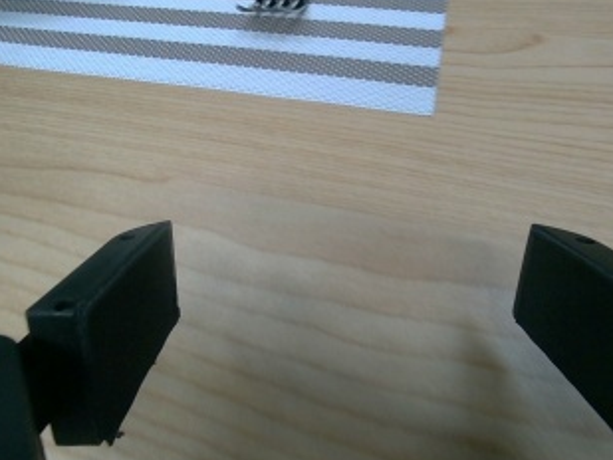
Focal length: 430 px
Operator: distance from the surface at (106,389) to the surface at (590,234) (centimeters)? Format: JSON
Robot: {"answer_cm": 13.0}
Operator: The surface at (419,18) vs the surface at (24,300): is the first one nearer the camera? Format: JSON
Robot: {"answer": false}
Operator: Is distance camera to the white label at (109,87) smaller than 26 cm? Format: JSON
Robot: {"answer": null}
